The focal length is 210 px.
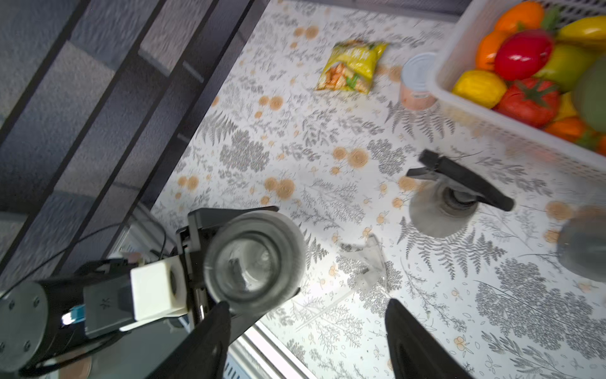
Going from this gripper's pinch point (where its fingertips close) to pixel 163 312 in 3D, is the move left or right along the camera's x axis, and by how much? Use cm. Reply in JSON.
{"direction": "left", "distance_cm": 9.0}

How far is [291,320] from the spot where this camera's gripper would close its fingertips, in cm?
37.3

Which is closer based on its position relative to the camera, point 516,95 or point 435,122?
point 516,95

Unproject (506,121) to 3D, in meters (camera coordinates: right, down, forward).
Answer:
(0.268, -0.087, 0.283)

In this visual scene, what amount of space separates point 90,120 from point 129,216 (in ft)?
0.883

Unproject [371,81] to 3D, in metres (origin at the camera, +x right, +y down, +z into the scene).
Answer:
(0.143, -0.221, 0.459)

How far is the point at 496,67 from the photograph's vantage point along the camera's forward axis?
1.065 ft

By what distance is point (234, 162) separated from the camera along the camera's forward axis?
55.3 cm

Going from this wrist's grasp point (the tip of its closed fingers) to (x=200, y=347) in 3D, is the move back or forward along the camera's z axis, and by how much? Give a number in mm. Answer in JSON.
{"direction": "back", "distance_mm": 23}

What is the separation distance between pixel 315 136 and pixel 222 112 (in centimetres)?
30.0

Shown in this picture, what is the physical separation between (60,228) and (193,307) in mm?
570

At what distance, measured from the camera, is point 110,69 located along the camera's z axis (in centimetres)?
46.4

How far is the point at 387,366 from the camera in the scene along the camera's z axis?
1.151 ft

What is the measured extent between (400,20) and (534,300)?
21.97 inches

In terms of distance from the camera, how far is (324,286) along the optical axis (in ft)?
1.349

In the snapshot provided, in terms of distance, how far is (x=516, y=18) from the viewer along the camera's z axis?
13.56 inches

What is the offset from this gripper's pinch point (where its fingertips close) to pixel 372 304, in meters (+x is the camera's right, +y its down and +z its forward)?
(0.119, 0.137, 0.283)

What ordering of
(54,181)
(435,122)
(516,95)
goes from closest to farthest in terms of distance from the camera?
(516,95), (435,122), (54,181)

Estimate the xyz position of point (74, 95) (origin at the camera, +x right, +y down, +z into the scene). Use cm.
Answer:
(-47.6, -18.4, 43.6)

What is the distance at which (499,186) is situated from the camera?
1.171ft

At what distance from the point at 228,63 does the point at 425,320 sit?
2.640 feet

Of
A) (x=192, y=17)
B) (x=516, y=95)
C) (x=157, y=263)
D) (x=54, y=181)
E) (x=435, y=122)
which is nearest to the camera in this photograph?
(x=157, y=263)

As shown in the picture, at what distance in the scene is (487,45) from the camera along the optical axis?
1.161 feet

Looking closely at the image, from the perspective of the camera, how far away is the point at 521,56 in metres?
0.299

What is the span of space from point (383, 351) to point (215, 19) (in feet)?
2.751

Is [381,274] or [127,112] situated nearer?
[381,274]
